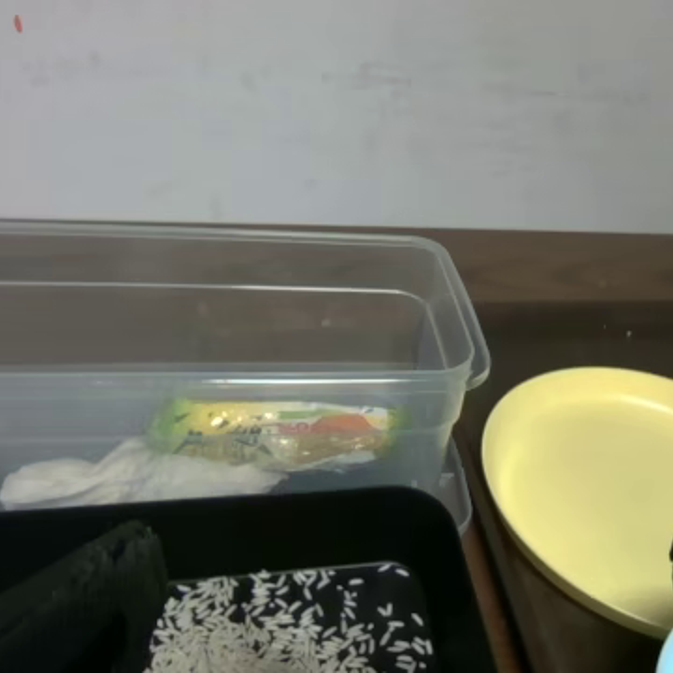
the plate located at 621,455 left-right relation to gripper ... right
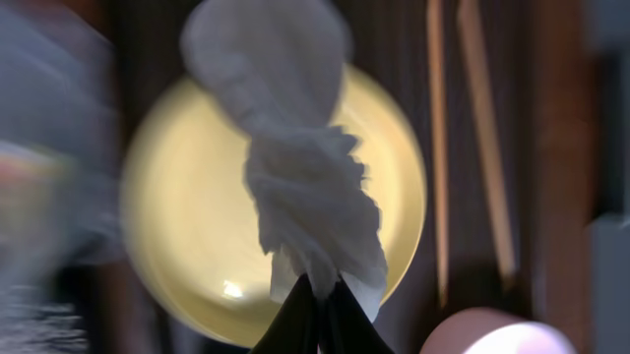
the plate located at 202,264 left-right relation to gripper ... left
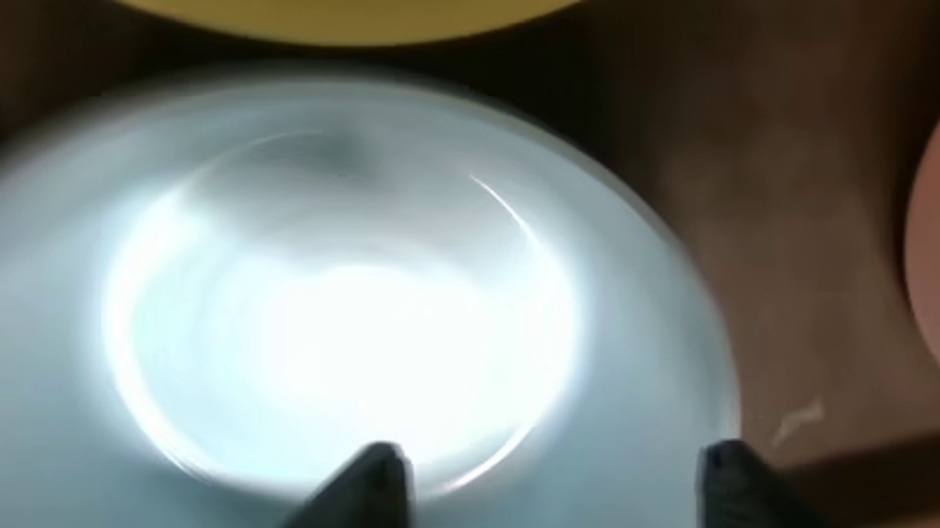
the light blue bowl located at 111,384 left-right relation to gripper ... left
